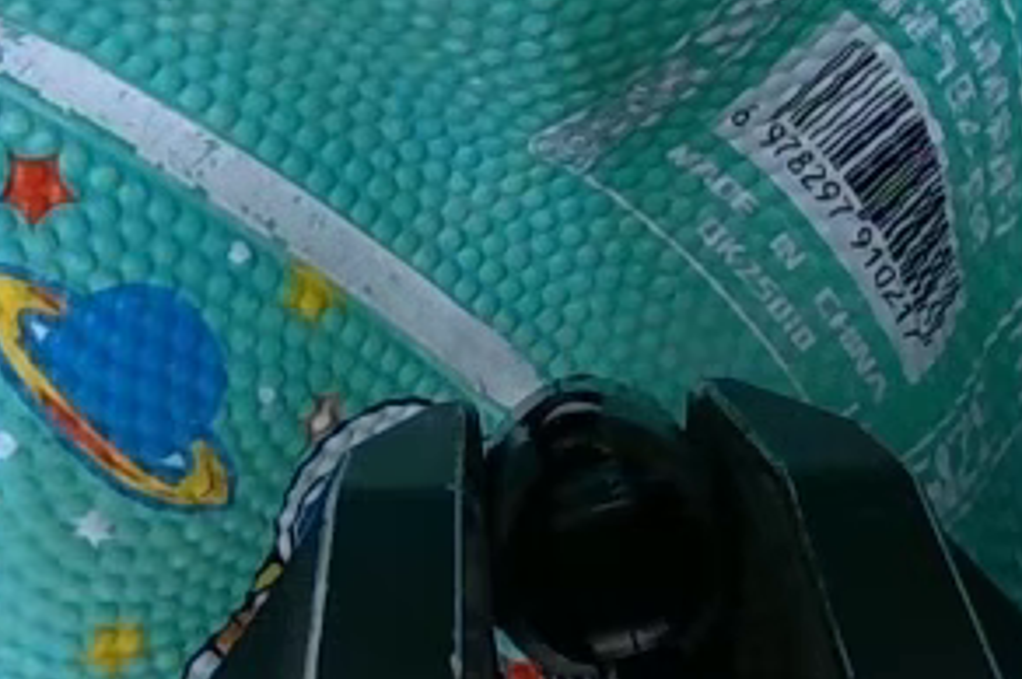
Query: Let's figure out how wide the barcode label @ (855,243) is. I need it in cm. Return JSON.
Result: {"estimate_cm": 1.1}
Query: Give an estimate of the overall length of the barcode label @ (855,243). I need it in cm. Return JSON.
Result: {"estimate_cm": 2.3}
Query: Let me know the depth of the hose @ (610,540). I need it in cm. Return JSON.
Result: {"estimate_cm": 9.0}
